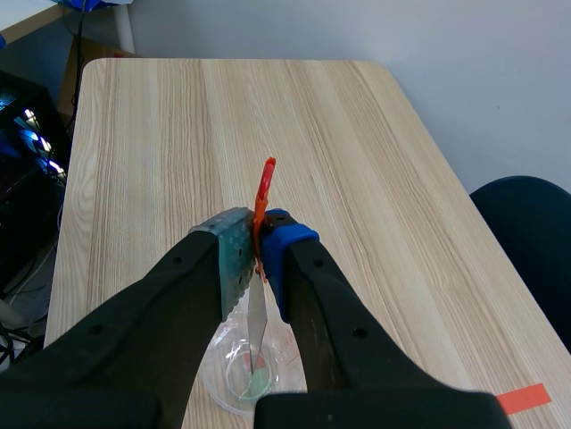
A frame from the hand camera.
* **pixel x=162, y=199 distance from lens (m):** 0.47
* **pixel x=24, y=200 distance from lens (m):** 1.05
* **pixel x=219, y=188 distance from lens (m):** 0.50
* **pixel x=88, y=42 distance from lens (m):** 1.00
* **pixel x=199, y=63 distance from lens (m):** 0.66
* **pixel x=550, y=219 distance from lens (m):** 0.49
